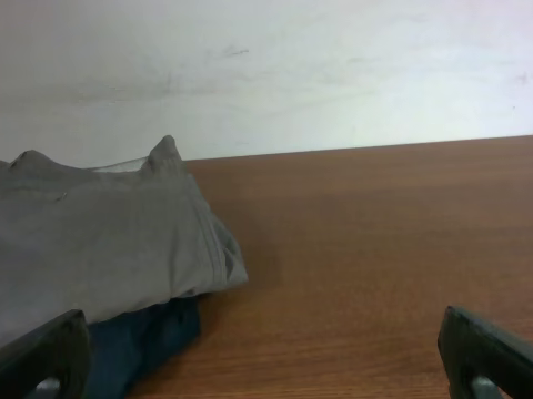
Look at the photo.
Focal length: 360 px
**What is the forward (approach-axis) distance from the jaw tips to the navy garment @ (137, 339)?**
116 mm

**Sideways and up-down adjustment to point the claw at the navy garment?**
Left by 93 mm, down by 130 mm

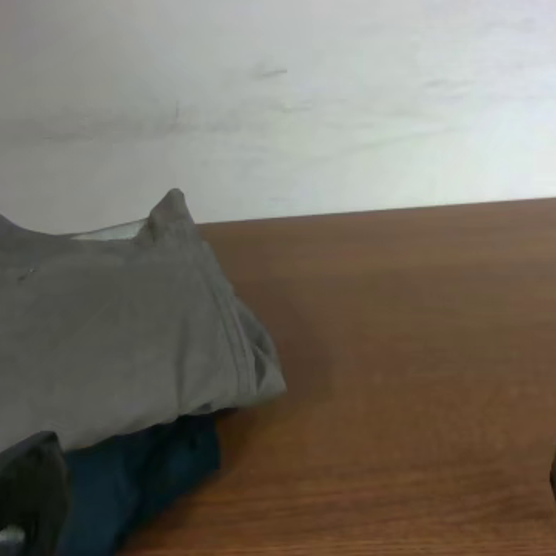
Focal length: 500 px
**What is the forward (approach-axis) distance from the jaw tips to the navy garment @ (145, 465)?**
127 mm

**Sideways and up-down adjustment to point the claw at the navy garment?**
Left by 91 mm, down by 137 mm

